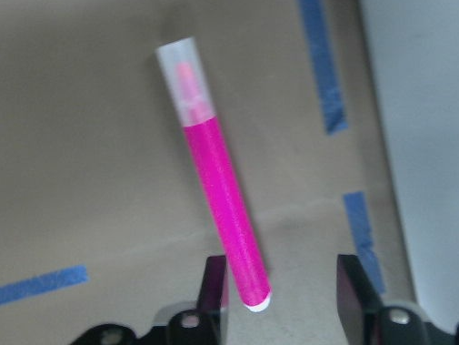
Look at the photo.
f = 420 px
In the photo, the pen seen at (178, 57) is found to the left of the gripper.
The approach-axis offset between the TCP and the pen is 2.9 centimeters.
In image space, the end effector points at the pen after moving up.
